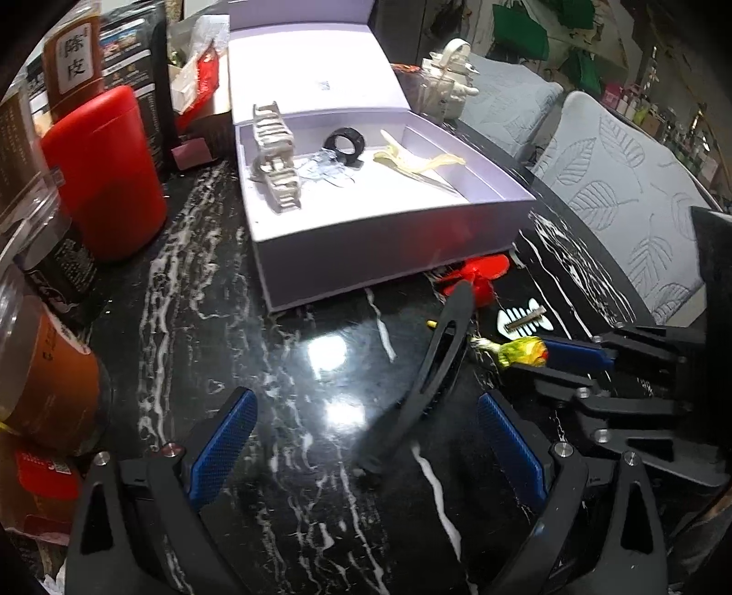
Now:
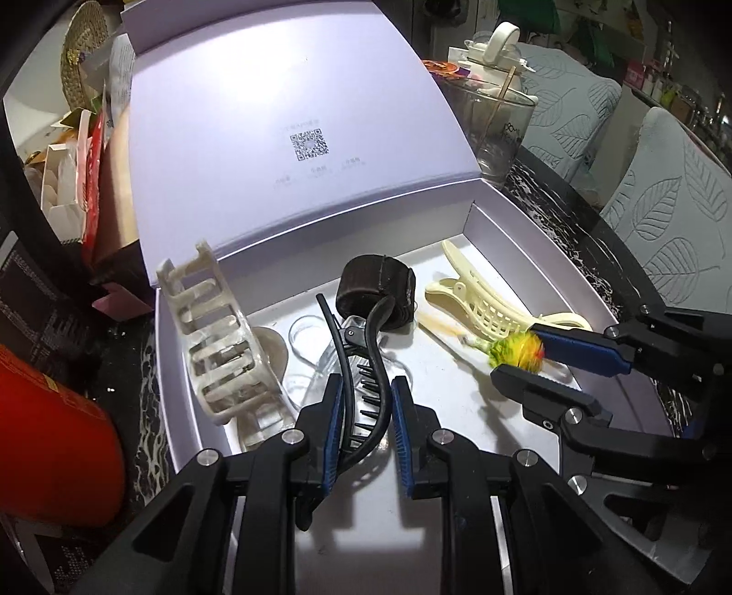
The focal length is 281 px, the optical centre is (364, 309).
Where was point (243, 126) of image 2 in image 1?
[292, 74]
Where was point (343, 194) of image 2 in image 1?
[334, 106]
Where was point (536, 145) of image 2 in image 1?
[491, 134]
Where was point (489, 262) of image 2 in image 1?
[415, 156]
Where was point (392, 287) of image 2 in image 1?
[352, 136]
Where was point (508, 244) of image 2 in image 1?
[422, 141]
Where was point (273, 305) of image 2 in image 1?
hidden
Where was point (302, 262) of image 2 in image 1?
[309, 133]
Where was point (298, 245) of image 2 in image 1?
[310, 123]
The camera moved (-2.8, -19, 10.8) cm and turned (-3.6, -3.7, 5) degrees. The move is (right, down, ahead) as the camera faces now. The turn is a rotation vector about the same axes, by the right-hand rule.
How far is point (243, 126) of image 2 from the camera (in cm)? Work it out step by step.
In image 1: (292, 74)
Lens distortion: too large to triangulate
Estimated depth ≈ 12.8 cm
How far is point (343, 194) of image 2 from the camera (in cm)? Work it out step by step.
In image 1: (334, 106)
Lens distortion: too large to triangulate
Estimated depth ≈ 14.6 cm
